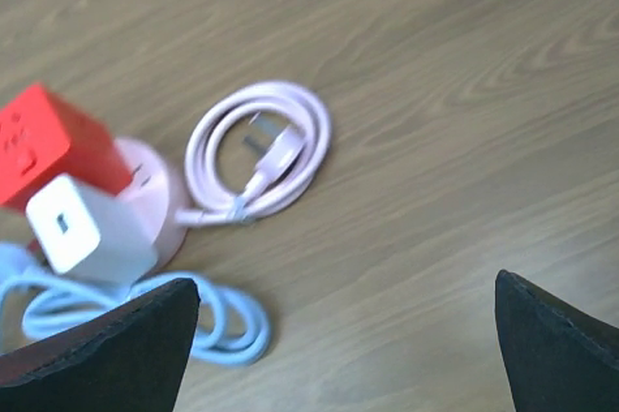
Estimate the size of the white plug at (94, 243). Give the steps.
Physical span ≈ 7.3 cm
Opposite edges: (56, 179), (119, 284)
Span in the image = √((119 − 56)² + (284 − 179)²) = 122 px
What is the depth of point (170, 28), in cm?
42.3
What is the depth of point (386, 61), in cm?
37.2
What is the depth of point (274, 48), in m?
0.40
